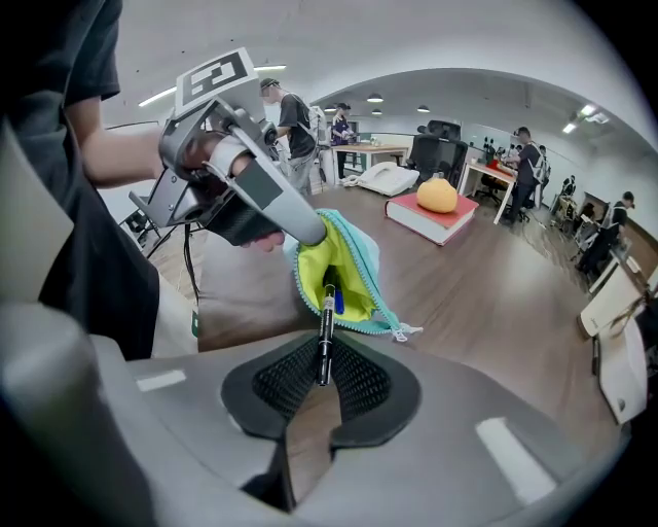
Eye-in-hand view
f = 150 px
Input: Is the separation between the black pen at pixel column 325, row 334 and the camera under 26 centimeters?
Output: Yes
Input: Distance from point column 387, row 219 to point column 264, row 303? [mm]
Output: 352 millimeters
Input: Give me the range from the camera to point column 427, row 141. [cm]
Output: 116.4 centimeters
